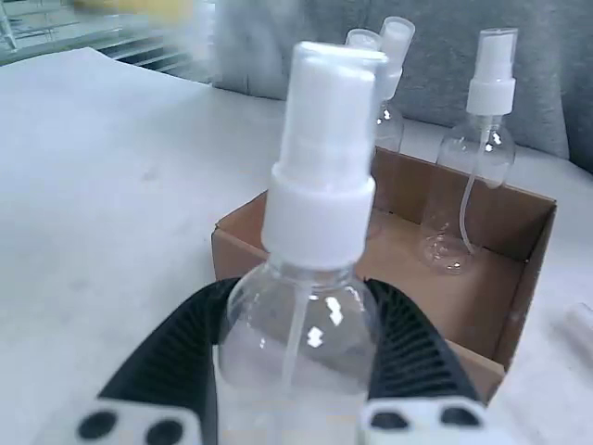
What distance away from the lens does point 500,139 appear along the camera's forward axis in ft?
0.867

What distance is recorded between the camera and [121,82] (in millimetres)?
583

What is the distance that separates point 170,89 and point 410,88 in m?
0.322

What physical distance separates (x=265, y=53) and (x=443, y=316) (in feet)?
1.373

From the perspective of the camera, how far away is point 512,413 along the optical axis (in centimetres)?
22.7

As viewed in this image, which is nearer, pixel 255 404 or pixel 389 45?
pixel 255 404

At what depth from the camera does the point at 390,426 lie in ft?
0.244

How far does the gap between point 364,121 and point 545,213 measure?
26.4 cm

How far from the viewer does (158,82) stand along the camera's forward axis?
1.933 feet

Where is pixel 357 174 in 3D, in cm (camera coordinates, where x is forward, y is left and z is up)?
(8.9, -1.2, 1.0)

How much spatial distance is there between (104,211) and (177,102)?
233 mm

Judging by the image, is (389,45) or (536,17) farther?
(536,17)

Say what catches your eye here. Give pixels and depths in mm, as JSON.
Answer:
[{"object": "capped bottle", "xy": [311, 270], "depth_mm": 98}]

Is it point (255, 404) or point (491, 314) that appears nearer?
point (255, 404)

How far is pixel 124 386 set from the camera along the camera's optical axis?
0.084 m

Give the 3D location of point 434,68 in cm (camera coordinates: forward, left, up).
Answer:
(45.8, -14.3, 16.9)

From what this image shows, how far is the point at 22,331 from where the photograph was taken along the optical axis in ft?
0.875

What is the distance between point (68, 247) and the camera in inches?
12.98
